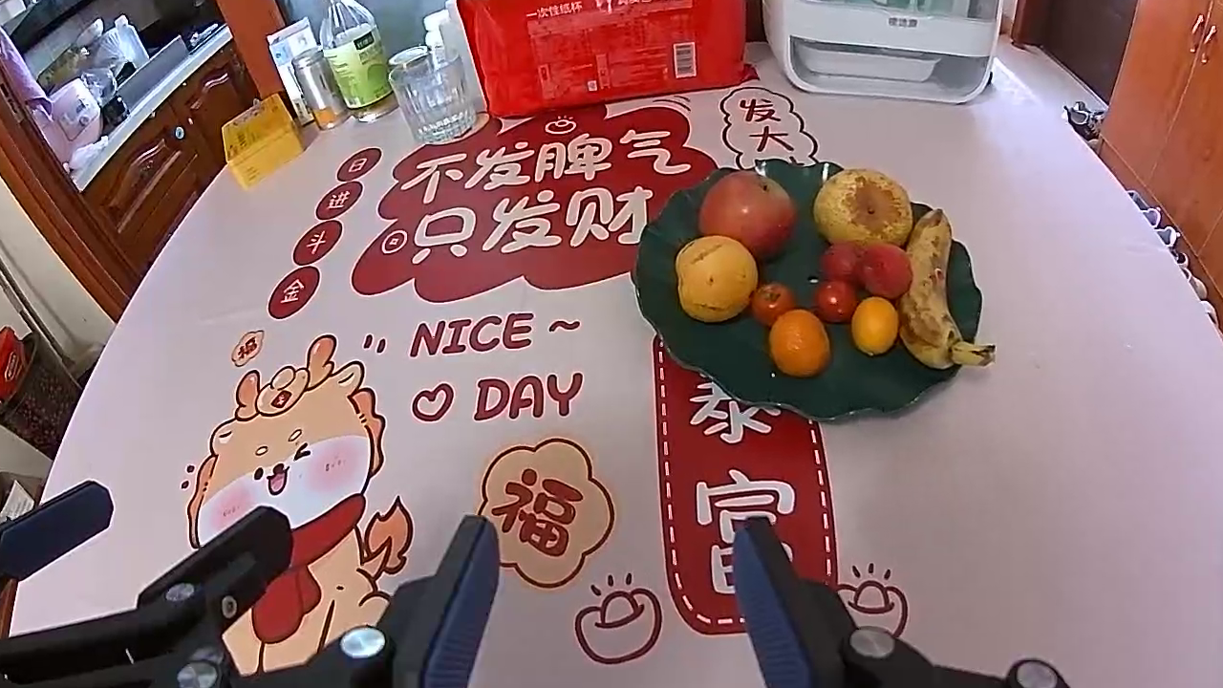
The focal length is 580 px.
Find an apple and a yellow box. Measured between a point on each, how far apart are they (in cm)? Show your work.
Apple: at (747, 209), depth ≈ 36.3 cm
Yellow box: at (259, 140), depth ≈ 59.7 cm
Difference in the image plane ≈ 57.0 cm
Depth difference = 59.7 - 36.3 = 23.4 cm
Distance = √(difference in the image plane² + depth difference²) = √(57.0² + 23.4²) = 61.6 cm
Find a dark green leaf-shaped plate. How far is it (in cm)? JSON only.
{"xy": [859, 381], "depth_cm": 32.8}
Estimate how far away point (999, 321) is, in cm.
35.3
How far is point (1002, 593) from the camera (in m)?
0.251
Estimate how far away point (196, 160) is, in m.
1.325
